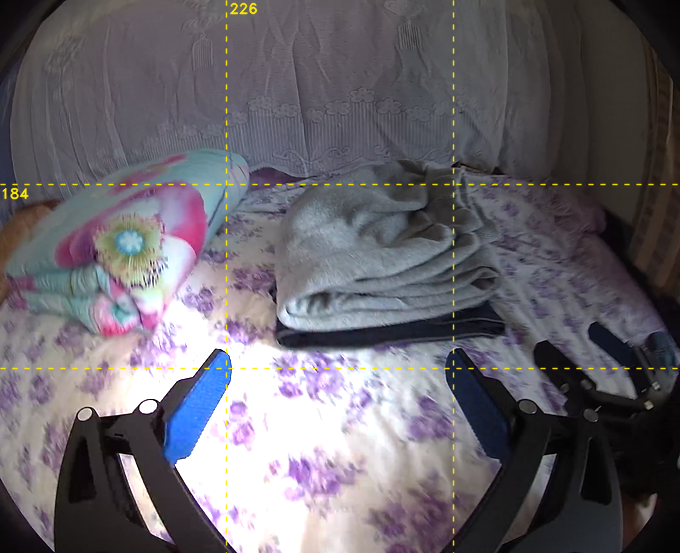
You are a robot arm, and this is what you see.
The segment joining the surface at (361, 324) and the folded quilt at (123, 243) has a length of 0.277m.
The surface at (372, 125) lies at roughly 0.486m from the camera.
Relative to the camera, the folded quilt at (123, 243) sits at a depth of 0.212m.
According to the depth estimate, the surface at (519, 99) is 0.403m from the camera.
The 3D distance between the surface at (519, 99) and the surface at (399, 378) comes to 0.681m.
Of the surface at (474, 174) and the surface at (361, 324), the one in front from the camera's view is the surface at (361, 324).
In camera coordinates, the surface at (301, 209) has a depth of 0.271m.
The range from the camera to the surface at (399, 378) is 0.241m.
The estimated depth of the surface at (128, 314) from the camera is 0.226m.
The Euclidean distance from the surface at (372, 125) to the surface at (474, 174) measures 0.258m.
